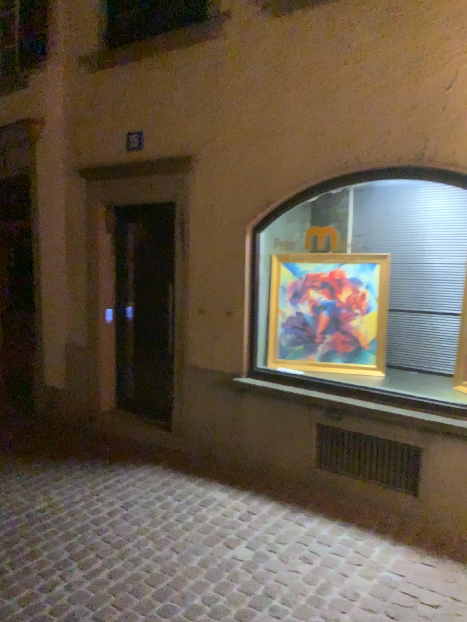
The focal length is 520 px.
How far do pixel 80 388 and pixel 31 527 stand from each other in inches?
72.9

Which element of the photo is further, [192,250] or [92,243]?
[92,243]

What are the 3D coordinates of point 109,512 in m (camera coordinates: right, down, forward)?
(-0.78, 1.32, 3.30)

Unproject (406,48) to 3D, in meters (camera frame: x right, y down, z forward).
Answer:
(1.01, -1.49, 3.05)

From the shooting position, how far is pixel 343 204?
13.5 feet

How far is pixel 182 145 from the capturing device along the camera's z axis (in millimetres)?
4078

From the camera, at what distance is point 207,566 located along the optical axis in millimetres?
2730

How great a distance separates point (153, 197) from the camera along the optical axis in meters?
4.31

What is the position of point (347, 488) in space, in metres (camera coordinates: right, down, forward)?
(0.76, 1.21, 3.43)

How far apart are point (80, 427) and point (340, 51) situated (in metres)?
3.76

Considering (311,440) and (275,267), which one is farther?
(275,267)

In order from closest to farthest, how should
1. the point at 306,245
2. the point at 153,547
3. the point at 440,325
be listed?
the point at 153,547
the point at 306,245
the point at 440,325

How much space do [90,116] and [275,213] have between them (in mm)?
2235

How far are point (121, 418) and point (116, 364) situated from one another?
50 cm

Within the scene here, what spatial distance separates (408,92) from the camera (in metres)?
3.04

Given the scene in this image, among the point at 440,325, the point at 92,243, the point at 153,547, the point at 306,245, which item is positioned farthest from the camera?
the point at 92,243

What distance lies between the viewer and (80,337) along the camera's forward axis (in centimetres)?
491

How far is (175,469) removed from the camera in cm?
400

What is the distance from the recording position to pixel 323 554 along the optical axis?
2809 mm

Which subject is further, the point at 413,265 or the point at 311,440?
the point at 413,265

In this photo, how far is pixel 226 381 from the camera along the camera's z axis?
3973 mm

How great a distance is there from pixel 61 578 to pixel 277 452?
1652mm

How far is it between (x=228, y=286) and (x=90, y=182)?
1826 mm
